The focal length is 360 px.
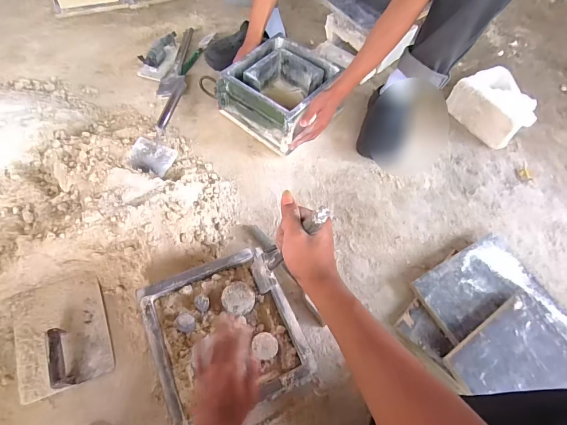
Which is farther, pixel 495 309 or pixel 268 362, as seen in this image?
pixel 495 309

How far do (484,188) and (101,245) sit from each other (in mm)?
902

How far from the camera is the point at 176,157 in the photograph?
2.833 ft

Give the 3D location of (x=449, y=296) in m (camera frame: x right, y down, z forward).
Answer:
(0.334, 0.172, 0.752)

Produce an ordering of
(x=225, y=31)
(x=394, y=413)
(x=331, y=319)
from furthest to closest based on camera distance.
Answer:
(x=225, y=31)
(x=331, y=319)
(x=394, y=413)

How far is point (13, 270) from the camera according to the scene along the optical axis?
0.63 meters

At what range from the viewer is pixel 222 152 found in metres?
0.90

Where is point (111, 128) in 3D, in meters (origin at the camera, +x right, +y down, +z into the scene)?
(-0.445, -0.217, 0.887)

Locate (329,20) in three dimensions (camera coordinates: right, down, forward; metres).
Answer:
(0.135, -0.572, 1.072)

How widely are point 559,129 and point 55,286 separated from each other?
1.31 metres

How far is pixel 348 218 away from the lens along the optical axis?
848mm

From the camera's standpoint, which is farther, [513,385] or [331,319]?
[513,385]

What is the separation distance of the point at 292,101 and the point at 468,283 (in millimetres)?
592

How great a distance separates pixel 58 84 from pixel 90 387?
2.746 feet

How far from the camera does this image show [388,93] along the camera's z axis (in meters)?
0.87

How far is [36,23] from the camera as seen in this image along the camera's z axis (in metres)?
1.10

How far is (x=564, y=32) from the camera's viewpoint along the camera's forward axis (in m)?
1.27

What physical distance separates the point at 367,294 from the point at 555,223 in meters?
0.52

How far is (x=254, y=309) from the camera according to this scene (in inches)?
25.04

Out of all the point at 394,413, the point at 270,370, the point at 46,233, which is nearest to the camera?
the point at 394,413

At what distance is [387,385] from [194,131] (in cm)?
77.4

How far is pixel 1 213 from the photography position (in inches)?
27.46

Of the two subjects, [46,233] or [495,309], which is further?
[495,309]
